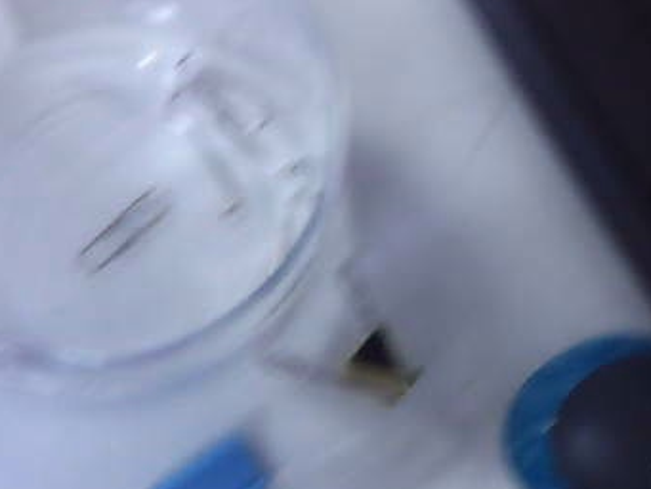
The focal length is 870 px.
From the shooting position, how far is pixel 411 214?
23.6 cm

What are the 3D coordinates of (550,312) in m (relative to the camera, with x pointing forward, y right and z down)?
(0.231, 0.061, 0.018)

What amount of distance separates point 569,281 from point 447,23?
3.22 inches

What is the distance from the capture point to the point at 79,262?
0.223 metres

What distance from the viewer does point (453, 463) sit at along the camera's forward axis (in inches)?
8.56

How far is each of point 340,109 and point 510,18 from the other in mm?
52

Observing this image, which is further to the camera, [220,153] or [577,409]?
[220,153]

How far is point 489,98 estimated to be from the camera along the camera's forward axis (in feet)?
0.814

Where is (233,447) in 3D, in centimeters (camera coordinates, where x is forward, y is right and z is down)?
(20.8, -2.2, 4.9)

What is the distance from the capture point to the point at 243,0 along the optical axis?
249 millimetres

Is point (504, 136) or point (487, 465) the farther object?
point (504, 136)

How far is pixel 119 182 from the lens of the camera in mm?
230

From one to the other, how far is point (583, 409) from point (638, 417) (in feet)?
0.040

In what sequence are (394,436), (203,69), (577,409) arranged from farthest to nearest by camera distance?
(203,69) → (394,436) → (577,409)

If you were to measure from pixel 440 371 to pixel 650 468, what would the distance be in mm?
59

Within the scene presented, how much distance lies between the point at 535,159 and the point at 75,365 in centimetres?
13.5

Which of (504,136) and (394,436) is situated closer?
(394,436)

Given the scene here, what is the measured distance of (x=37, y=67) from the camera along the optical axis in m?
0.237

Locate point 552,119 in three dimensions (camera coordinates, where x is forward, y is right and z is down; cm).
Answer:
(23.6, 6.2, -3.4)

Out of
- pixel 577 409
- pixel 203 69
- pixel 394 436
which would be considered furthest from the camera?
pixel 203 69

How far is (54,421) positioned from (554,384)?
12.1 centimetres

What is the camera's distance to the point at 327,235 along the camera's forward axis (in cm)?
23.2

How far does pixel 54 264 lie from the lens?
0.222m
